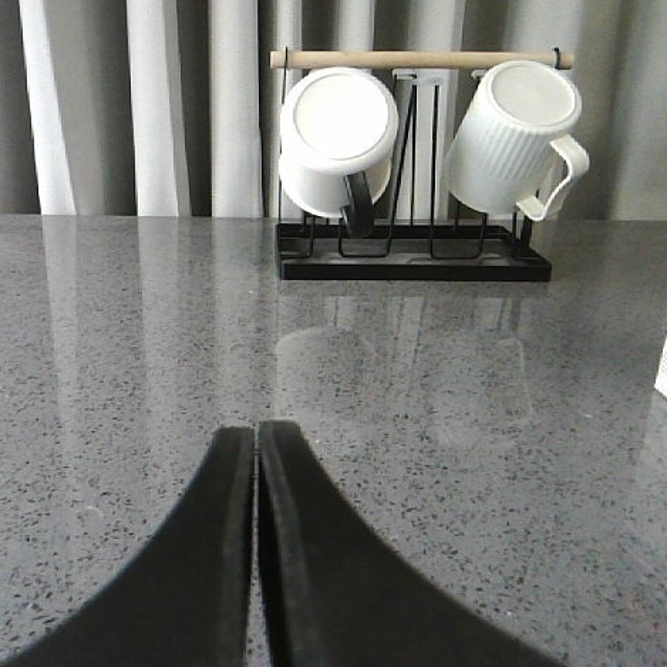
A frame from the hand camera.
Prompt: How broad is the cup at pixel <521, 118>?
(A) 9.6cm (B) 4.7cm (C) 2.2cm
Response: A

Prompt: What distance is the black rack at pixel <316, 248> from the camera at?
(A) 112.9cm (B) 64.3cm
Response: B

